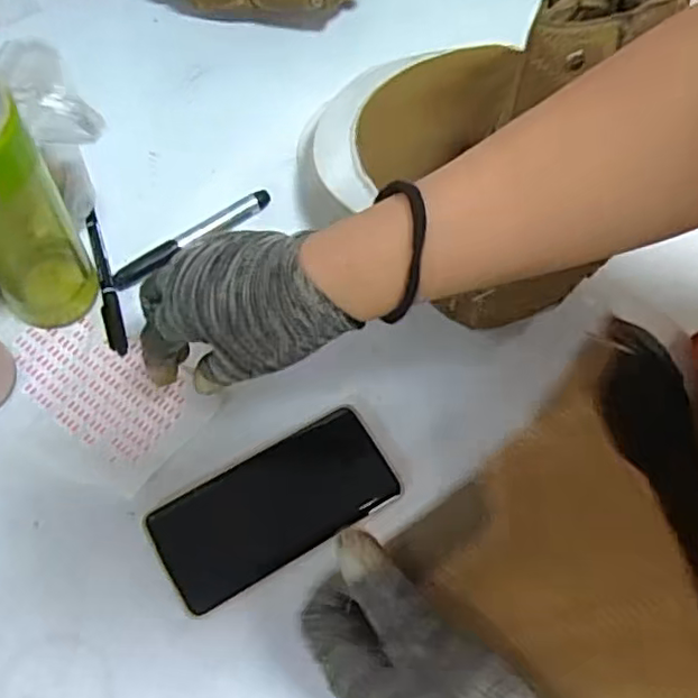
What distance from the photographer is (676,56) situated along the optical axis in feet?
0.900

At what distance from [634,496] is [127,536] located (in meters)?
0.324

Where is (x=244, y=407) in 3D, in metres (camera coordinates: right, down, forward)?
(-0.074, 0.042, 0.477)

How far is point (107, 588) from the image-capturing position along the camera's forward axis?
16.94 inches

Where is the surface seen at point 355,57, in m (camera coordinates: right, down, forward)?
(0.005, -0.281, 0.668)

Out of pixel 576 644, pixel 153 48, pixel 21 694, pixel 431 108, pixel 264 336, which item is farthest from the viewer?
pixel 153 48

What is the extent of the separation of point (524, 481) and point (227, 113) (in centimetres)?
45.9

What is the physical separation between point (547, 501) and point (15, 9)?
0.635 metres

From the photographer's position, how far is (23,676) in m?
0.403

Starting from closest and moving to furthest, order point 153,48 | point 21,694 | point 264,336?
point 264,336 < point 21,694 < point 153,48

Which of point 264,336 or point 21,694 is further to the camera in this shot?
point 21,694

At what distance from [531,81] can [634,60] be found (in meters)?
0.064

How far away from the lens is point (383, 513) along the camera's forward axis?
463mm

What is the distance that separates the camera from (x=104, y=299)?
501mm

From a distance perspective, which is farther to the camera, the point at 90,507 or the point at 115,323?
the point at 115,323

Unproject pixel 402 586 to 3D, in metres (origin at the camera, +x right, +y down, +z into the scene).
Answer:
(0.023, 0.101, 0.289)

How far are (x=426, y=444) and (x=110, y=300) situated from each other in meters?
0.255

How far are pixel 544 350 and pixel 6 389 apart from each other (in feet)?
1.275

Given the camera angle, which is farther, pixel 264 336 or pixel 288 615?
pixel 288 615

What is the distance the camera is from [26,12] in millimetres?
620

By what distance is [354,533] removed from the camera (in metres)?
0.300

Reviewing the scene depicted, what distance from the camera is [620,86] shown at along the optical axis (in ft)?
0.938

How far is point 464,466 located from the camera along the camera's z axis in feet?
1.568
